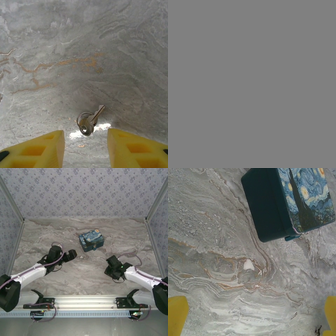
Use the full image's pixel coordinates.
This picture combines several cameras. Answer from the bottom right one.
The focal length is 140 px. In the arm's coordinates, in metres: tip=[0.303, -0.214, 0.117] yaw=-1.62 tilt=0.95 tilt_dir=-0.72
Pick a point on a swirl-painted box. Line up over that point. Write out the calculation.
Swirl-painted box: at (287, 199)
Where the gripper would land: (202, 295)
Offset right in the image ~ 0.075 m
Offset up in the image ~ 0.126 m
Image right, in the arm's axes = (cos(yaw), sin(yaw)) = (cos(-1.62), sin(-1.62)) = (-0.049, -0.999)
Image up, in the arm's axes = (-sin(yaw), cos(yaw)) = (0.999, -0.049)
Move = offset right * image right + offset up * image up = 0.075 * (-0.049, -0.999) + 0.126 * (0.999, -0.049) = (0.122, -0.081) m
New position = tip + move = (0.303, -0.214) + (0.122, -0.081) = (0.425, -0.295) m
Length of the move = sqrt(0.122**2 + (-0.081)**2) = 0.146 m
Already lined up (within 0.02 m)? 0.146 >= 0.02, so no
